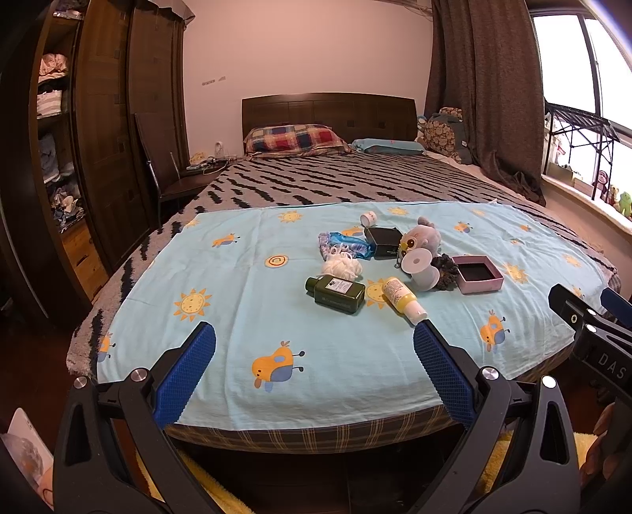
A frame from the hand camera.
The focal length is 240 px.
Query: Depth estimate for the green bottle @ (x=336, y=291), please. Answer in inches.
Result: I'd say 13 in.
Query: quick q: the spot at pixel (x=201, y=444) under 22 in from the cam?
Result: Yes
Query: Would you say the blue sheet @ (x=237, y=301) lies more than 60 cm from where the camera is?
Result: No
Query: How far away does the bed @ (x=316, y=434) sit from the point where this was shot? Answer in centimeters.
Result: It's 22 cm away.
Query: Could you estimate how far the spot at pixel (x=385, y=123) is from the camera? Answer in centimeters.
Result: Maybe 178 cm.
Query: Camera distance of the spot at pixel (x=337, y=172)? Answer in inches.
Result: The depth is 42 in.
